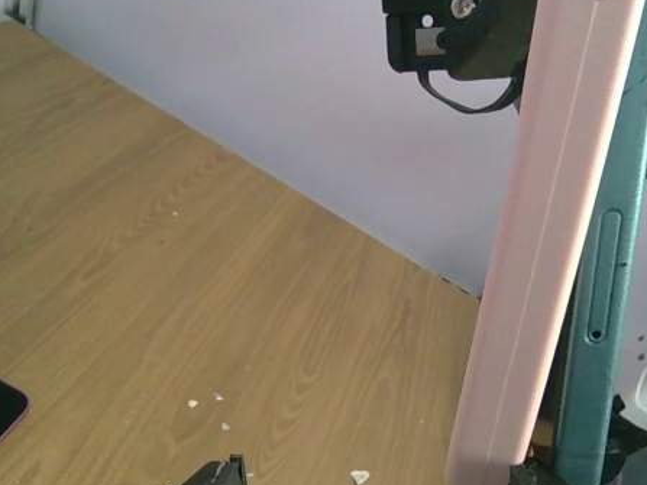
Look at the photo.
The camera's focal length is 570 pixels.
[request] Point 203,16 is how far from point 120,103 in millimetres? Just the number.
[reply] 146
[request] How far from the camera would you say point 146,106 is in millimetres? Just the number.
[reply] 720
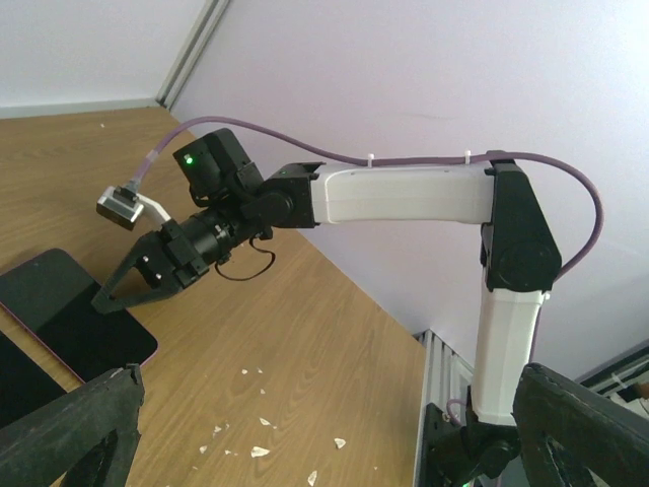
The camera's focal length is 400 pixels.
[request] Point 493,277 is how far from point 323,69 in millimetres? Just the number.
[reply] 504
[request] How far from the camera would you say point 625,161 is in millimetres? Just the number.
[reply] 637
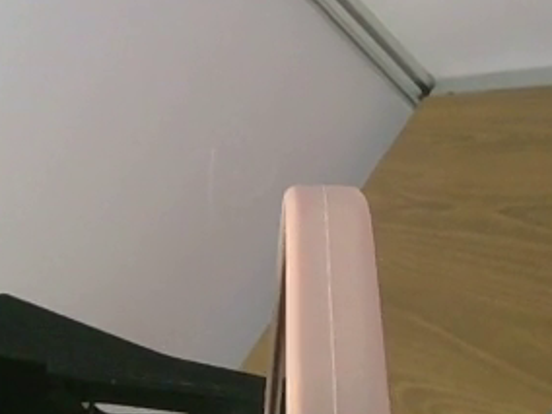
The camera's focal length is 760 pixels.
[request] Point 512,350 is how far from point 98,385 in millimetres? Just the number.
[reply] 388
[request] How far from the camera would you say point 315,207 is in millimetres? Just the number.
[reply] 111
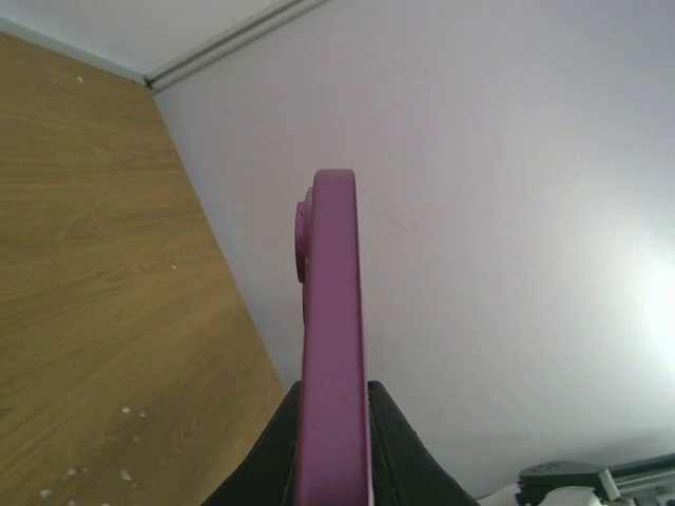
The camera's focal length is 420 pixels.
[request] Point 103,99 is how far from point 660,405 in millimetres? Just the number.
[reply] 1062
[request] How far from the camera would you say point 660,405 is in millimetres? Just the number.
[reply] 748
